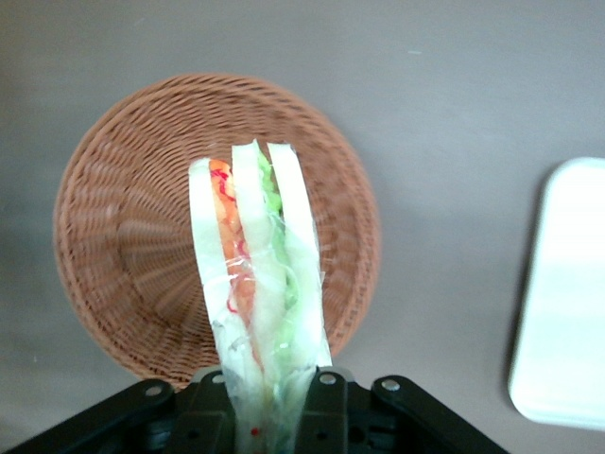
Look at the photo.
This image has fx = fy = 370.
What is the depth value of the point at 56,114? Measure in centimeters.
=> Its depth is about 37.0cm.
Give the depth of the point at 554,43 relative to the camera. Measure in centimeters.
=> The depth is 33.6cm.
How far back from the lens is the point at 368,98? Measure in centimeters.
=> About 35.2cm.
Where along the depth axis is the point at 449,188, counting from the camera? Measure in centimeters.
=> Around 35.9cm.
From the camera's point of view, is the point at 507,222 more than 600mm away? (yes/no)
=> No
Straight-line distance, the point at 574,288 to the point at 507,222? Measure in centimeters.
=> Roughly 9.3cm.
